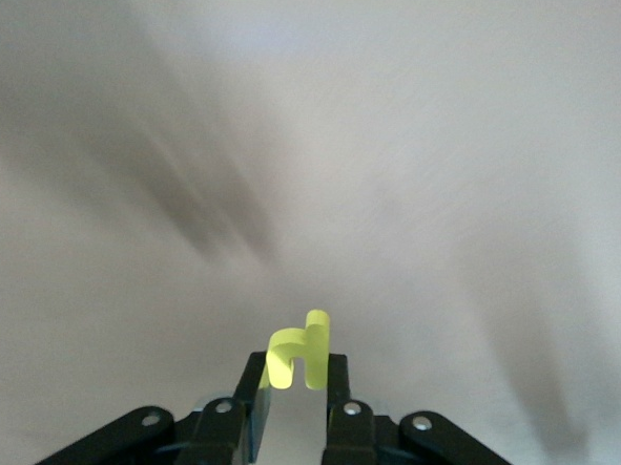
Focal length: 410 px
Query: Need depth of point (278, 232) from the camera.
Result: 0.217 m
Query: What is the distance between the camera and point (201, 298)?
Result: 0.233 m
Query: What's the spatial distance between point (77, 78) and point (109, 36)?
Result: 0.024 m
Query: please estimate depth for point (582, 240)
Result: 0.229 m
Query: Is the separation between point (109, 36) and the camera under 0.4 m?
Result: Yes
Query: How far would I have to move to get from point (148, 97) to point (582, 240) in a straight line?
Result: 0.244 m
